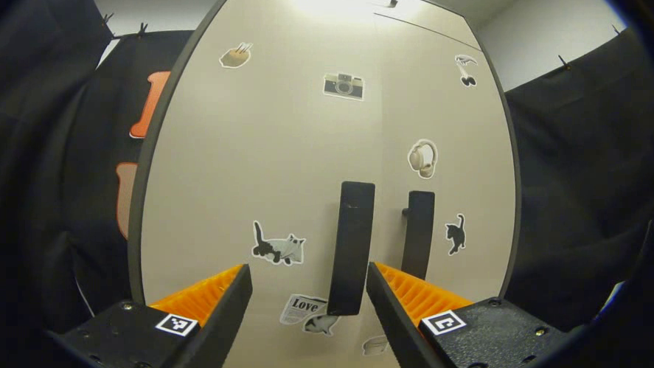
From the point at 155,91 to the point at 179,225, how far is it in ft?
2.470

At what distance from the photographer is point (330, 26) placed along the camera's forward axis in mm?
278

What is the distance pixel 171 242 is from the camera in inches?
7.86

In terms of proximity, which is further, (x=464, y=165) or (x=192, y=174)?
(x=464, y=165)

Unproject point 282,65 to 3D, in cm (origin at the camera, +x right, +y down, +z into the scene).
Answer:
(-5.3, -16.5, 25.1)

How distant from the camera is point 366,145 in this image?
257 mm

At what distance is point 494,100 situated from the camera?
1.063ft

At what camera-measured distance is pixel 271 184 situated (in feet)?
0.754

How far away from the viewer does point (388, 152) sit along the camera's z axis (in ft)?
0.860

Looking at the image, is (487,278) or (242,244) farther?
(487,278)

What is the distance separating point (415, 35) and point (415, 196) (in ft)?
1.044

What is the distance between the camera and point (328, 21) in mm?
280

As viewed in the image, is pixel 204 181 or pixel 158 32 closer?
pixel 204 181

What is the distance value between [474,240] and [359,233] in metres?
0.196

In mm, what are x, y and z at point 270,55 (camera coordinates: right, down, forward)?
(-69, -183, 251)

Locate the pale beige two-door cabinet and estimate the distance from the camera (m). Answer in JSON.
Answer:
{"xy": [283, 147], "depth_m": 0.237}

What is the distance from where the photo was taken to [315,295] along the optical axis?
223 mm

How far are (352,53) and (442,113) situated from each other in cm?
15.8
